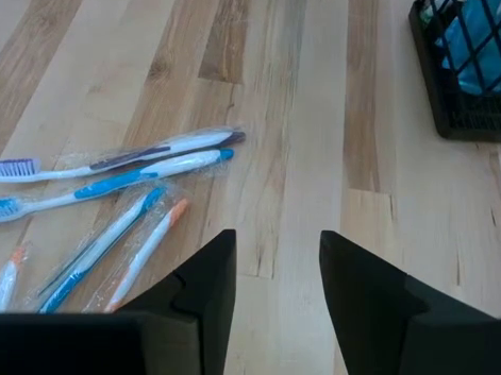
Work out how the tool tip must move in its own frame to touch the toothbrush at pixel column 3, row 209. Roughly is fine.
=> Left by 17 centimetres, then down by 4 centimetres, then forward by 11 centimetres.
